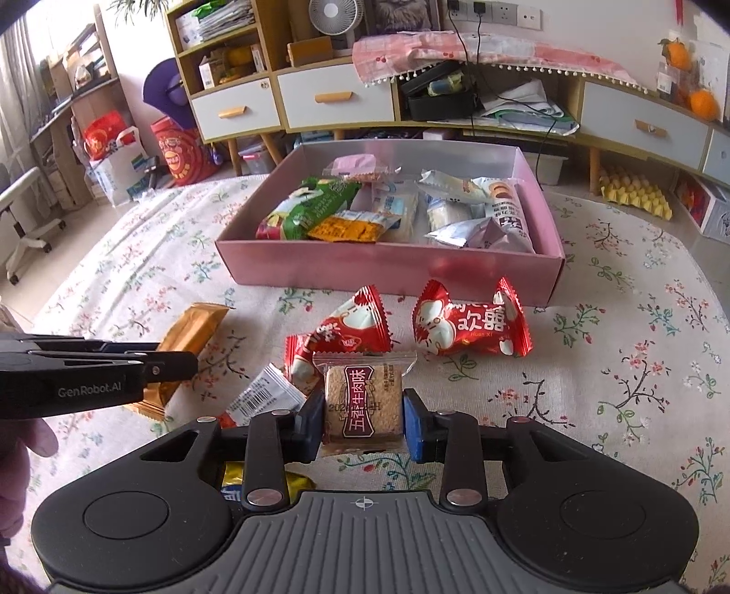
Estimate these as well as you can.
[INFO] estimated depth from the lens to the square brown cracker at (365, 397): 0.128 metres
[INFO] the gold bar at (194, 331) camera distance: 0.207 metres
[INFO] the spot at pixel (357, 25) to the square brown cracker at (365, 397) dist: 1.134 metres
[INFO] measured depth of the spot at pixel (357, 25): 0.774 metres
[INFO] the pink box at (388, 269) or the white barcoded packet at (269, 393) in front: the white barcoded packet
